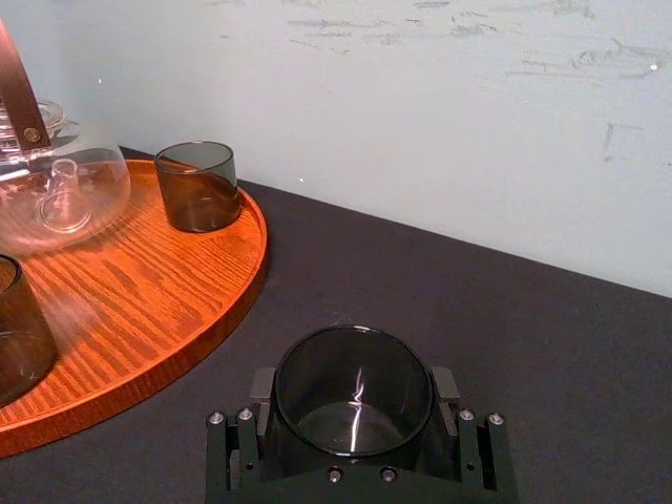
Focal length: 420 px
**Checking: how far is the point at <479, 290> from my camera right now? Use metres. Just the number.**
0.312

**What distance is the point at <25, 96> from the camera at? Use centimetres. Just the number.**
27.2

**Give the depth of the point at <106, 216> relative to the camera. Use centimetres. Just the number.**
34.0

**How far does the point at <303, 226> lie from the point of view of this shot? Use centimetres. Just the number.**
38.5

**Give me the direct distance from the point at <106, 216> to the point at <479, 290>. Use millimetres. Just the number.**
305

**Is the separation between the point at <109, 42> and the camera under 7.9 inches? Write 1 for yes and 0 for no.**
0

